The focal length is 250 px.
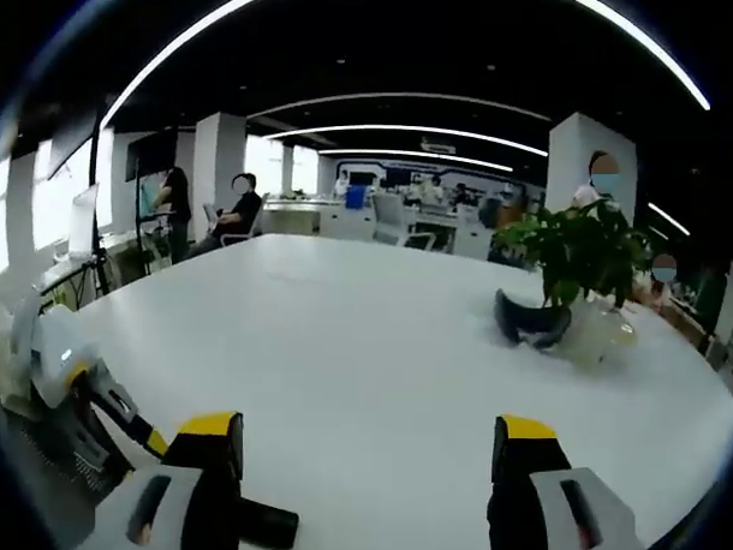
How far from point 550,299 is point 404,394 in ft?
1.29

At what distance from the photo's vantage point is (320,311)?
511 mm

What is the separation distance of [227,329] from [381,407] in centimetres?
31.5

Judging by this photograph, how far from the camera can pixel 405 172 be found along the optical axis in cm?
497.3

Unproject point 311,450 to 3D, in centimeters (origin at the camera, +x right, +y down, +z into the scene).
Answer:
(-5.7, 18.0, 21.0)

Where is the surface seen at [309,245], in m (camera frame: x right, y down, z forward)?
(-0.248, -0.130, 1.080)

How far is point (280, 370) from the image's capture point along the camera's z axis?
32.8cm

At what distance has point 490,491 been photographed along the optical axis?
0.516 ft

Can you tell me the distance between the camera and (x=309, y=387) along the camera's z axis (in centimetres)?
30.3

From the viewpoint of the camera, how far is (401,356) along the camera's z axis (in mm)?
386

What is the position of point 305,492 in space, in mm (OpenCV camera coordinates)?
(-56, 196, 161)

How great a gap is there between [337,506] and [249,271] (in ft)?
2.27

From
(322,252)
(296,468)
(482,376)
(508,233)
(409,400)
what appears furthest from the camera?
(322,252)

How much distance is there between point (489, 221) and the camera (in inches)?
109.85

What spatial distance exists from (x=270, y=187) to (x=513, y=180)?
192.59 inches

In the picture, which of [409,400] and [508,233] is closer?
[409,400]

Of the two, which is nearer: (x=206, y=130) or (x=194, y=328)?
(x=194, y=328)

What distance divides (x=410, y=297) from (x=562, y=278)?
365 mm

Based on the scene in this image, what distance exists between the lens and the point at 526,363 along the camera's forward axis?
1.196 feet

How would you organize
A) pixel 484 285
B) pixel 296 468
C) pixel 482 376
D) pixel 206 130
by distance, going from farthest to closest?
pixel 206 130 → pixel 484 285 → pixel 482 376 → pixel 296 468

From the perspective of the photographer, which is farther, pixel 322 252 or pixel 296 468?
pixel 322 252

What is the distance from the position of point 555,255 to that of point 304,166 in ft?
17.68

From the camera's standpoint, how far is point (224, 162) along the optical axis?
3.25 meters
